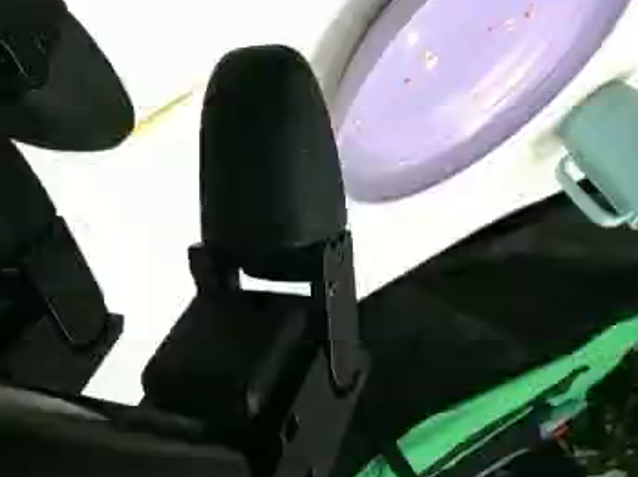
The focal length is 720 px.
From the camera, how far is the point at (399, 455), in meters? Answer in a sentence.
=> The point at (399, 455) sits 0.893 m from the camera.
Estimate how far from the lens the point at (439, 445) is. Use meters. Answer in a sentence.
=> The distance from the camera to the point at (439, 445) is 1.001 m.
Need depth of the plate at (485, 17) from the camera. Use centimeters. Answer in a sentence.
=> Looking through the camera, the plate at (485, 17) is about 38.4 cm away.
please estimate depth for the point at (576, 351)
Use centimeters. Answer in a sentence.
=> The point at (576, 351) appears at a camera distance of 104.2 cm.
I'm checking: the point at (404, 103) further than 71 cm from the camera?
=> No
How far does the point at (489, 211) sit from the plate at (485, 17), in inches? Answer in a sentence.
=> The segment joining the plate at (485, 17) and the point at (489, 211) has a length of 11.2 in.
